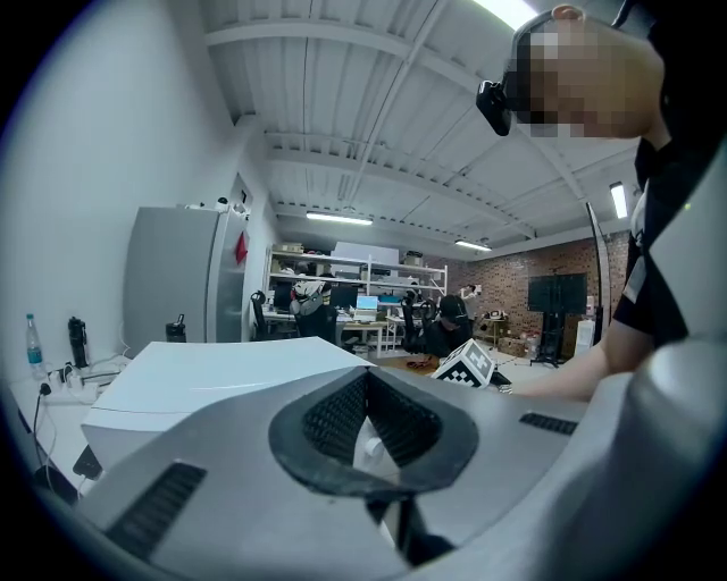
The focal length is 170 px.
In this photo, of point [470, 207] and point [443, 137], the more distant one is point [470, 207].
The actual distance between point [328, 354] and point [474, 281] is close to 5.48 m.
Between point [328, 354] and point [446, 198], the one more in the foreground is point [328, 354].
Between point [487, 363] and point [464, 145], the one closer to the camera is point [487, 363].
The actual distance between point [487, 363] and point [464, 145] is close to 2.35 m.
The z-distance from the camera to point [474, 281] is 4.67 m.
